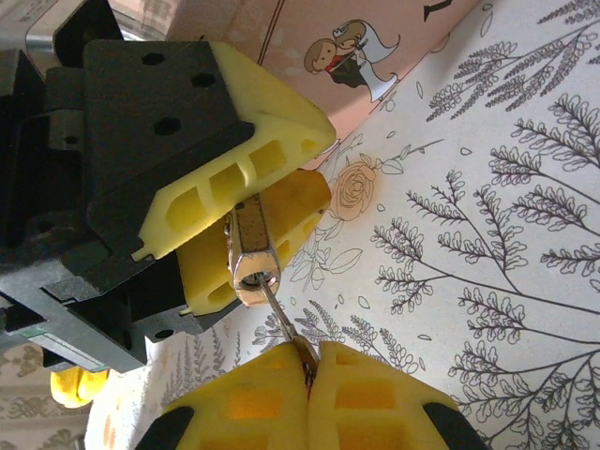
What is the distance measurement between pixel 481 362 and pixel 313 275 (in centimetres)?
8.4

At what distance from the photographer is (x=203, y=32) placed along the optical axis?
11.1 cm

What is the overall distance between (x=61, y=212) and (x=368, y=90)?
0.387 ft

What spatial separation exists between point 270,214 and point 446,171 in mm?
60

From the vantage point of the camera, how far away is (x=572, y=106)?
9.4 centimetres

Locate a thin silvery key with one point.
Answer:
(286, 328)

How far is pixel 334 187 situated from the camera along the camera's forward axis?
17.0 centimetres

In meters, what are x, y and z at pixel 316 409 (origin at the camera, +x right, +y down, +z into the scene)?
(0.002, 0.031, 0.062)

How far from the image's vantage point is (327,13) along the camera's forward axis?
11.8 cm

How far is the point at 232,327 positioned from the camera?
22.5cm

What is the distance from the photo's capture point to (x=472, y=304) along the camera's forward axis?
104mm

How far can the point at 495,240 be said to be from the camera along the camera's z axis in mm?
103

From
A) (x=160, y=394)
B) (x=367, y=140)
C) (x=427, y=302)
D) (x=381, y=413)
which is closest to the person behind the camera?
(x=381, y=413)

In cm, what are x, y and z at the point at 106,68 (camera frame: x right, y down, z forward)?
(-5.0, -4.0, 9.3)

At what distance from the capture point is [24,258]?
2.73 inches

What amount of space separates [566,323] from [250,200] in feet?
0.27

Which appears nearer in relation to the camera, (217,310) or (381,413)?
(381,413)

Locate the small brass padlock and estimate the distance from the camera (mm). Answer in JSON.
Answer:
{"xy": [251, 248], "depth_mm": 91}

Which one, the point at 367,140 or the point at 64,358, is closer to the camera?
the point at 64,358
